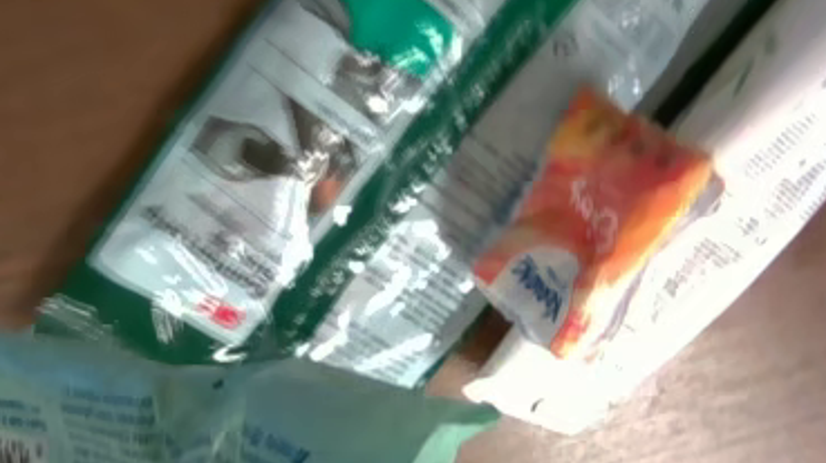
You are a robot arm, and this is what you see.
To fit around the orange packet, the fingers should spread 43 mm.
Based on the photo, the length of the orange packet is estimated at 74 mm.
